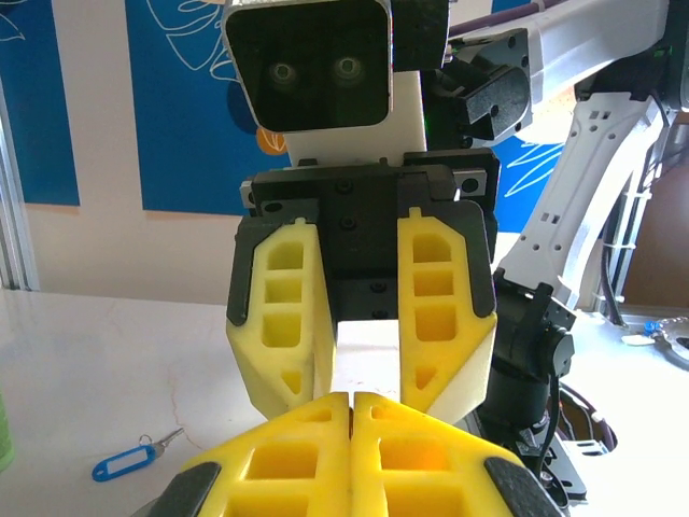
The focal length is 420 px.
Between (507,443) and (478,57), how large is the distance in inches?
12.96

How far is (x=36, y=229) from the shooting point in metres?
0.738

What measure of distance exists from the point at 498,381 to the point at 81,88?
29.00 inches

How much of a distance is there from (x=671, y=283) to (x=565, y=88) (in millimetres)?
595

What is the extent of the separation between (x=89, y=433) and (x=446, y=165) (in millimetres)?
410

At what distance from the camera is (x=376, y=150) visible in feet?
0.529

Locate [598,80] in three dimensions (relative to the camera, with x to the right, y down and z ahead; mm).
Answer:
(217, -153, 360)

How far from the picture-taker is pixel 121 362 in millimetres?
502

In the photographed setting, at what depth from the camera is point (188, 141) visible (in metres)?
0.683

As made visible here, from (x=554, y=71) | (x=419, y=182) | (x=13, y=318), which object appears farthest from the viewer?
(x=13, y=318)

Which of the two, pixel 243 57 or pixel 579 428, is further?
pixel 579 428

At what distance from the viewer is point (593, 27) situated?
0.992 ft

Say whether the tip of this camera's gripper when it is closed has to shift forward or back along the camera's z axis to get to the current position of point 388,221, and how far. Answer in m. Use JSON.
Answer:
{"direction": "forward", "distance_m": 0.058}

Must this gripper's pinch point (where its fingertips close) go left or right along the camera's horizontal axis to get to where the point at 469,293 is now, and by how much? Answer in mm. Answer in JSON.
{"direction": "right", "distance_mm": 32}

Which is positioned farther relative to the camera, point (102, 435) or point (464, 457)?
point (102, 435)

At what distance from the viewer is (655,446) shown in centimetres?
41.1

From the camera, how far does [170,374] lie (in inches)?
19.11

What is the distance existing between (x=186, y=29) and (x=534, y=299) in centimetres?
61.9

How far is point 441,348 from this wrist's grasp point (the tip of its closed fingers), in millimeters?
29

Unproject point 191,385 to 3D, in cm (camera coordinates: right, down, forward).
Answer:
(-17.1, 14.1, 46.7)

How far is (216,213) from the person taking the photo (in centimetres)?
71.4

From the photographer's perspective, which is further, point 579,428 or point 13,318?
point 13,318

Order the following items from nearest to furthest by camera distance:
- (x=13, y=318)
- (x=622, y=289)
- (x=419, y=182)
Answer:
(x=419, y=182)
(x=13, y=318)
(x=622, y=289)

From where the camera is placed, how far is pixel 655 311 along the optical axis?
0.707m

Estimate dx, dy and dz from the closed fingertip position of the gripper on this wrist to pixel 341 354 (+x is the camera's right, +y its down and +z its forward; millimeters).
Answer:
(-6, 89, 449)

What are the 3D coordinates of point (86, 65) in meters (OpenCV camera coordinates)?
(-0.406, -0.303, 0.658)

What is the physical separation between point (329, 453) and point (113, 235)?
0.781 meters
